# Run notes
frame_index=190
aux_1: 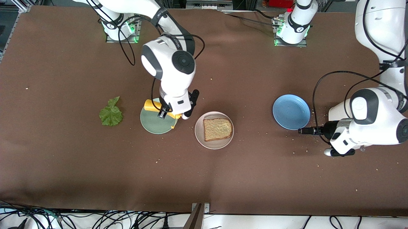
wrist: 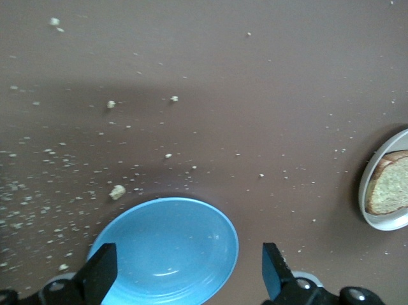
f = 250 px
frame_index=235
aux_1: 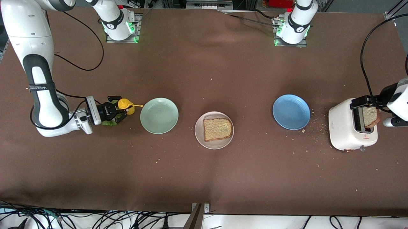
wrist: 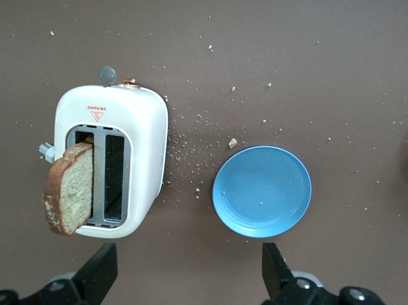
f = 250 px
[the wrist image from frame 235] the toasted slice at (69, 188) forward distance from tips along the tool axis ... 12.5 cm
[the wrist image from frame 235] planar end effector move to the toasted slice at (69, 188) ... left by 15.1 cm, up by 1.1 cm
